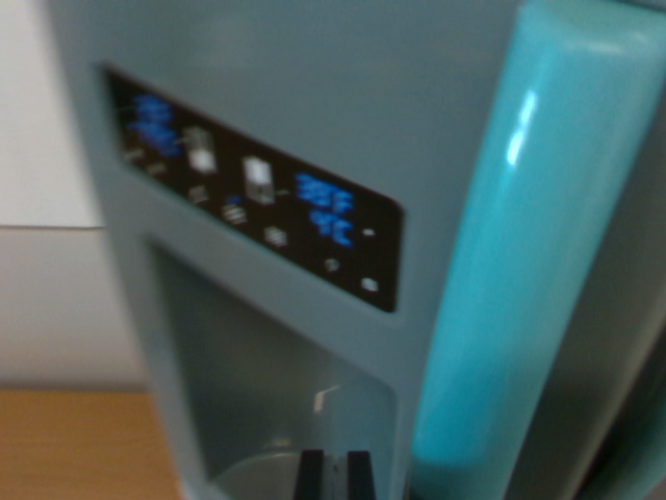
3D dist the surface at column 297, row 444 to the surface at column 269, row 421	1.0 inches
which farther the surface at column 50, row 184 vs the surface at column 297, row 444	the surface at column 50, row 184
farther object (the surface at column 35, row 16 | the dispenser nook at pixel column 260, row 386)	the surface at column 35, row 16
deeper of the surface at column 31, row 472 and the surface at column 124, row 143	the surface at column 31, row 472
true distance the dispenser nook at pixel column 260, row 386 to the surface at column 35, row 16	11.6 inches
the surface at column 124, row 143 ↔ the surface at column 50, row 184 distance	13.8 inches
